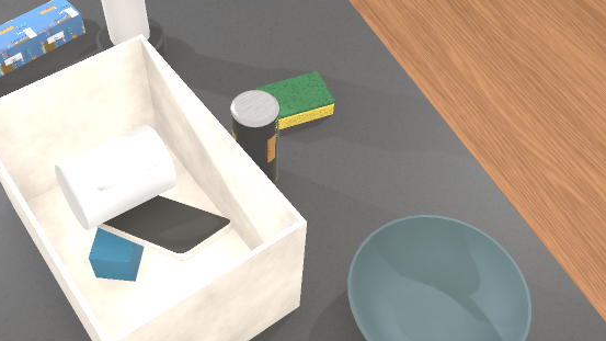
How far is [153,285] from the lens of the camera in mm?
770

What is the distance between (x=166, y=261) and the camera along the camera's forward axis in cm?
78.8

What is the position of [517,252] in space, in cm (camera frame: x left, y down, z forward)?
(-24.6, 9.4, 82.0)

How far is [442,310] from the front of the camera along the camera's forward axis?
0.768m

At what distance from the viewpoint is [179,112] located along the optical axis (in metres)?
0.774

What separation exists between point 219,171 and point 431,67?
1638 mm

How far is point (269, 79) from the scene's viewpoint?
96.6 cm

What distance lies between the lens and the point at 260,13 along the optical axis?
1.046 meters

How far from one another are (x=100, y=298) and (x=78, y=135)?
7.48 inches

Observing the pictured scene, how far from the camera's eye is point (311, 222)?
83.2 centimetres

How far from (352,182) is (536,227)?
3.984ft

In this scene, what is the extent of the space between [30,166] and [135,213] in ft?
0.471

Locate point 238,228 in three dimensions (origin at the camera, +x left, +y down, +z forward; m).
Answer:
(0.074, 0.066, 0.801)

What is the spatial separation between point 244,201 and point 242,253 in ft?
0.298

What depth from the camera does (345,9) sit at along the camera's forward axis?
3.475 ft

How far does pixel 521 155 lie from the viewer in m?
2.079

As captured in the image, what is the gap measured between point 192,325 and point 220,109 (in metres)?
0.375

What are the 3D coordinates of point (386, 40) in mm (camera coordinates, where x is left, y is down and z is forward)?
(-278, -436, 2347)
